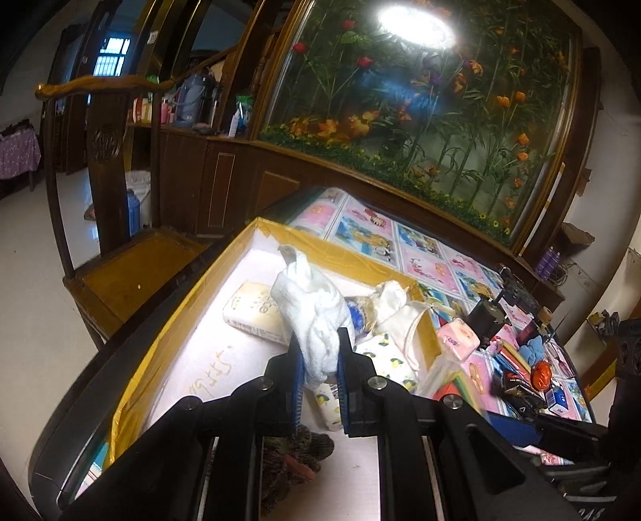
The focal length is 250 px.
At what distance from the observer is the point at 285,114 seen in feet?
4.044

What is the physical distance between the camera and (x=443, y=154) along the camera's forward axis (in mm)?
1183

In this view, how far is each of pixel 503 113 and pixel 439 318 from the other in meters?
1.460

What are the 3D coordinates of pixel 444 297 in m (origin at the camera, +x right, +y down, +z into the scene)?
(0.226, 0.049, 0.408)

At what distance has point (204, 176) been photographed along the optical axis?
1.256 metres

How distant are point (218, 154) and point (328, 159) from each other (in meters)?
0.634

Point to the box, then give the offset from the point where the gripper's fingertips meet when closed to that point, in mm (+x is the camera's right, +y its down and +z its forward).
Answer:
[257,231], offset (-79, -84, 170)

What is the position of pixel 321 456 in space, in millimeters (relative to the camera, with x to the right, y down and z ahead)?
(1, 123, 129)

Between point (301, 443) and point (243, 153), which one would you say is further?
point (243, 153)

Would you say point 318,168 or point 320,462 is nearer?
point 320,462

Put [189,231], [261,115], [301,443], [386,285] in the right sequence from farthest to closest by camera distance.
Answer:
1. [189,231]
2. [261,115]
3. [386,285]
4. [301,443]

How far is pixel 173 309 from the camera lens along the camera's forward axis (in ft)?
0.672

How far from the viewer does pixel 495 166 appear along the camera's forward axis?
3.713ft

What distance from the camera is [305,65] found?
104.7cm

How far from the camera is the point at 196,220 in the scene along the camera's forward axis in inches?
55.09

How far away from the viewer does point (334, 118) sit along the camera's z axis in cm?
118.1

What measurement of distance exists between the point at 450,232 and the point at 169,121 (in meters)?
1.906

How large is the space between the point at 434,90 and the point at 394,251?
1.169m
